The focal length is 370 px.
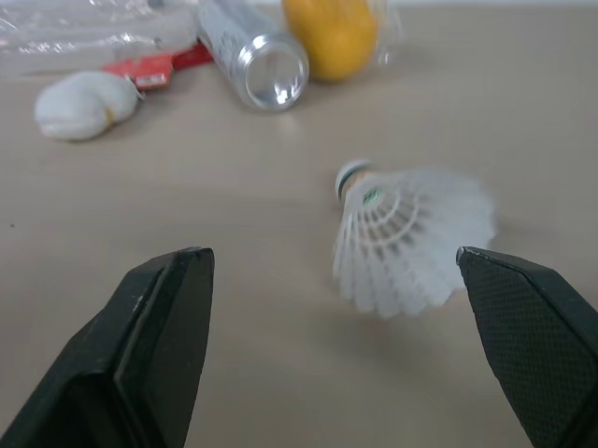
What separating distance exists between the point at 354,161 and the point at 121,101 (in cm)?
19.0

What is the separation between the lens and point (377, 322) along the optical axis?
144mm

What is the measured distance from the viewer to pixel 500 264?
3.27 inches

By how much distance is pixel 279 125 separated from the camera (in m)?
0.273

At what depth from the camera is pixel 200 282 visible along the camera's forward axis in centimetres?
8.7

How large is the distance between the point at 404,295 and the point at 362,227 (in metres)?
0.035

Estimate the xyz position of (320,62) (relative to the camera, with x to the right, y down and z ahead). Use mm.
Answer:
(15, -131, 292)

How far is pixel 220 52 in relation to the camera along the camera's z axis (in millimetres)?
288

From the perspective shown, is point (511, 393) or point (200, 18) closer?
point (511, 393)

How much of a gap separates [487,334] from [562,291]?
0.024m

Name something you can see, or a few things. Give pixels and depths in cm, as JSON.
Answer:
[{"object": "shuttlecock", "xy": [411, 240], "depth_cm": 16.1}]

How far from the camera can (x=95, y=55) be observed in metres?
0.383

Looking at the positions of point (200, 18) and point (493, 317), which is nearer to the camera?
point (493, 317)

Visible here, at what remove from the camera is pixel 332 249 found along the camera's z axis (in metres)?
0.177

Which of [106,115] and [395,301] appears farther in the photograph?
[106,115]

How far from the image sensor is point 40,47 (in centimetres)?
39.9

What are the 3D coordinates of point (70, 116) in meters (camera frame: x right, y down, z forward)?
(-0.166, -0.079, 0.260)
